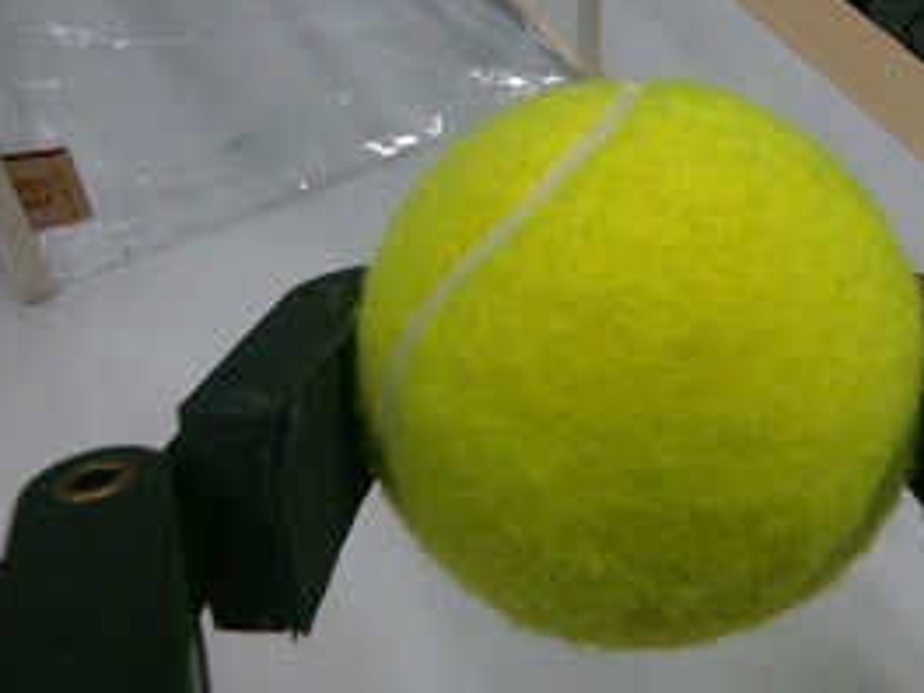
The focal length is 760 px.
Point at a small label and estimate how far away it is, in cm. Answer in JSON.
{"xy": [47, 187], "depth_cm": 23.4}
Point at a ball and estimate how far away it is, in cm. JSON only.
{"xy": [645, 362], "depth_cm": 6.7}
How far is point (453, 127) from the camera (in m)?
0.335
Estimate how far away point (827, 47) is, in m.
0.445
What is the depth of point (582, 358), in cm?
6.8
